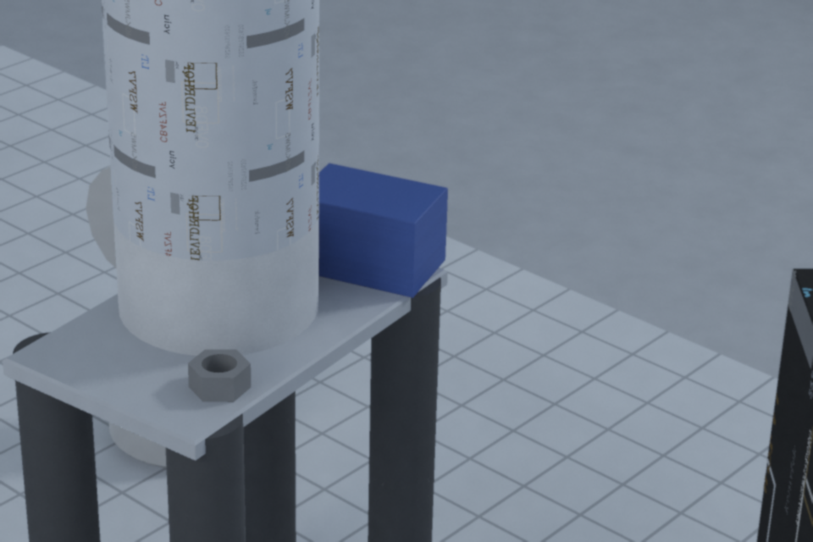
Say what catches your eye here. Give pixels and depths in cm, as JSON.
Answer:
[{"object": "nut", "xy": [219, 375], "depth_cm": 69.5}]

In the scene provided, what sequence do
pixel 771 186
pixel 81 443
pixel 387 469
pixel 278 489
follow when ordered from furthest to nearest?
pixel 771 186 → pixel 278 489 → pixel 387 469 → pixel 81 443

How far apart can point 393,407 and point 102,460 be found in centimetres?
24.2

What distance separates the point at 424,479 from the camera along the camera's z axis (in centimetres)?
81.6

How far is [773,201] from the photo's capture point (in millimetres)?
2949

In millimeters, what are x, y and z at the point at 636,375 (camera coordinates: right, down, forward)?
(123, 56, 1065)

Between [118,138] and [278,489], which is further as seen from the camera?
[278,489]

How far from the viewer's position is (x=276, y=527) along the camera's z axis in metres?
0.88

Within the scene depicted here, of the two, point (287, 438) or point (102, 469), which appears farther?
point (102, 469)

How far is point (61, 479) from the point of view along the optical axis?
2.429ft

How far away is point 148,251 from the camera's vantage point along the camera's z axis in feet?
2.34

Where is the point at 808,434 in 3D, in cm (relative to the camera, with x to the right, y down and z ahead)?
(15.7, 6.4, 77.6)

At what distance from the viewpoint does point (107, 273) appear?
1.15 m

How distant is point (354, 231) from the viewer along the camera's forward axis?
76.3cm

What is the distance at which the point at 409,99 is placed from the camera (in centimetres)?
324.4

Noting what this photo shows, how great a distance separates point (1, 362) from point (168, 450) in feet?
1.29

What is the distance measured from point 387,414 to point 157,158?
16.4cm

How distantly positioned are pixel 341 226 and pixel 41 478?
14.8cm
